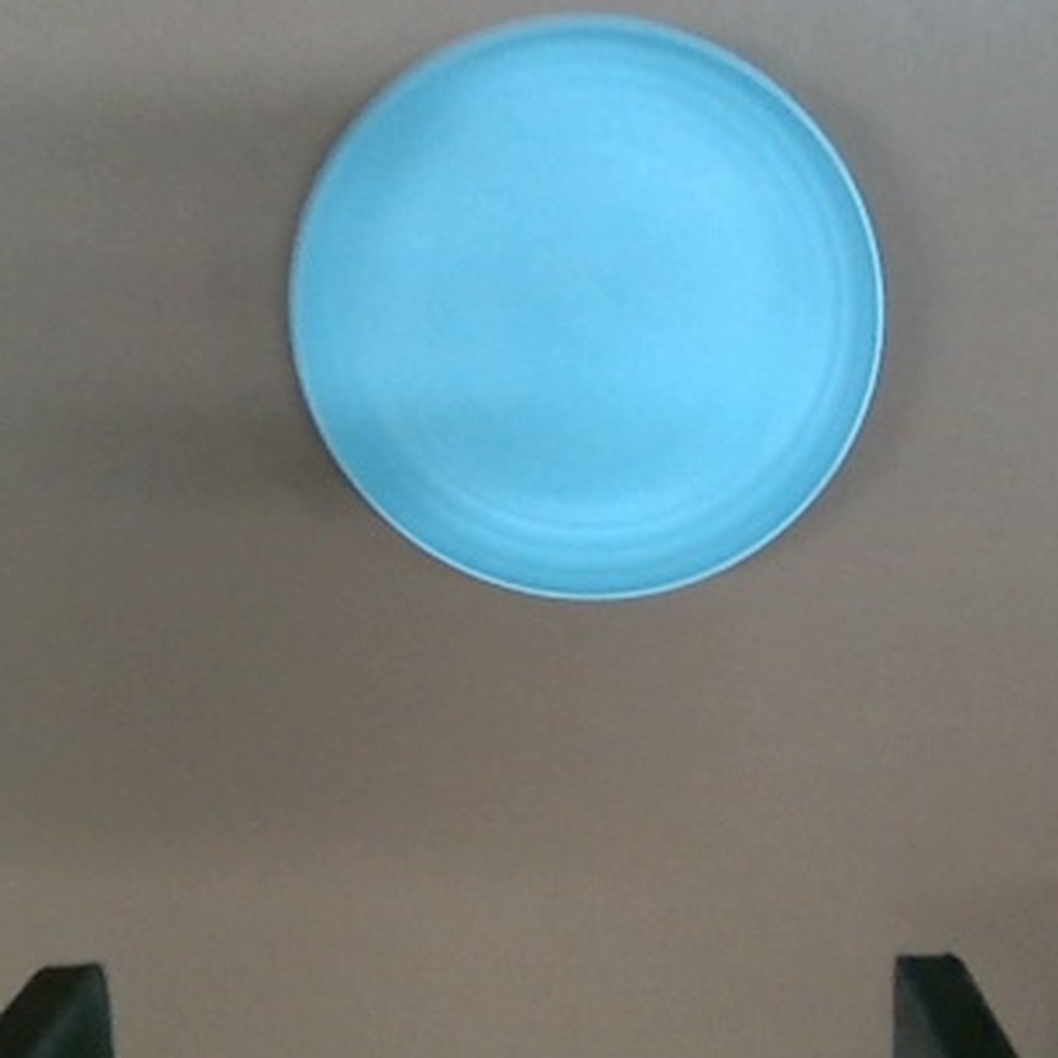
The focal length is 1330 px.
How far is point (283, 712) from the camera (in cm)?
52.6
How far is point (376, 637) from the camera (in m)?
0.514
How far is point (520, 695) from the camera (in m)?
0.520
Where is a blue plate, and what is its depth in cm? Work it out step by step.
Location: (592, 297)
Opposite edges: (293, 307), (881, 307)
Size in pixels = 881 - 293 = 588 px
Actual size: about 20.4 cm
Depth = focal length * actual size / size in pixels = 1330 * 20.4 / 588 = 46.1 cm
